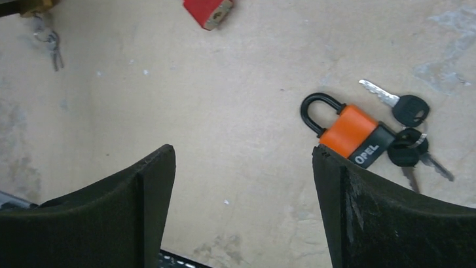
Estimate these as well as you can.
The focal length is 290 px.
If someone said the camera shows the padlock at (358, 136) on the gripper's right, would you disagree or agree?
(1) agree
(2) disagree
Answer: 1
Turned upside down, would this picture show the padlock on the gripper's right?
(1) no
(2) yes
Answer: 1
